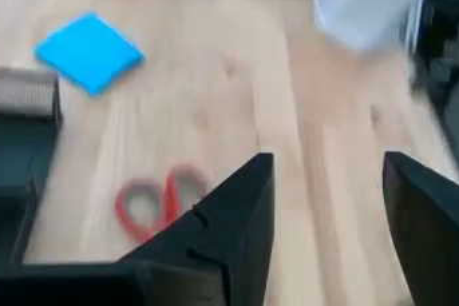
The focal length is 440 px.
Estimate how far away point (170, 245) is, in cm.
6.2
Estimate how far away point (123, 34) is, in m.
0.472
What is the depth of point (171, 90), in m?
0.438
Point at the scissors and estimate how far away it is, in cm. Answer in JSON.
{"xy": [185, 186], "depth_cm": 36.6}
